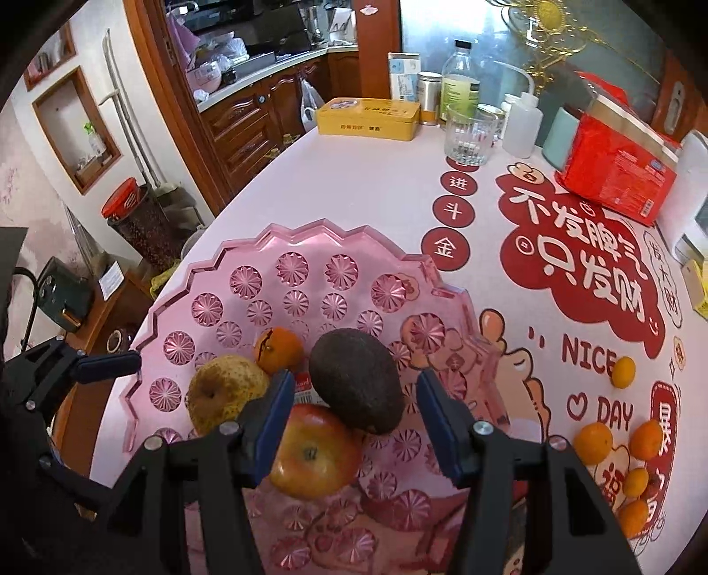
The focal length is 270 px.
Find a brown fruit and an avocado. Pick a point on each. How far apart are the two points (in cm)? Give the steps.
Brown fruit: at (225, 384), depth: about 15.7 cm
Avocado: at (352, 368), depth: about 16.0 cm
Offset across the image: about 8.5 cm
Depth offset = 16.0 - 15.7 = 0.3 cm
Straight-line distance = sqrt(offset across the image^2 + depth offset^2) = sqrt(8.5^2 + 0.3^2) = 8.5 cm
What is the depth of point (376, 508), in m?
0.142
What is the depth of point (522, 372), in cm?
20.5
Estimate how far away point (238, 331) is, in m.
0.223
